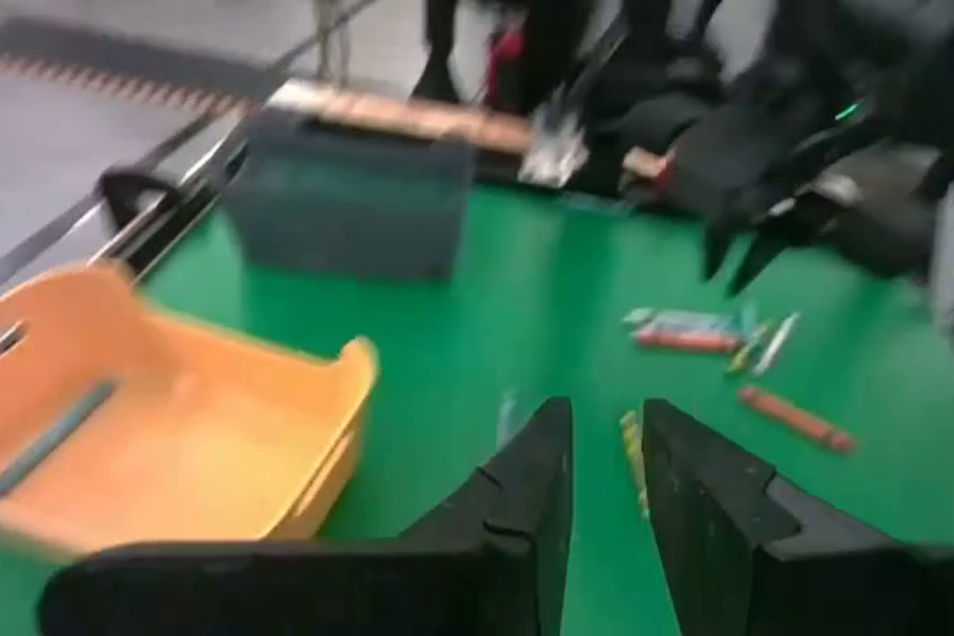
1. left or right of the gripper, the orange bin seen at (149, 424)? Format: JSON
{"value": "left"}
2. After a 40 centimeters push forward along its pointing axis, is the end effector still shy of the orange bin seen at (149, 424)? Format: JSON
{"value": false}
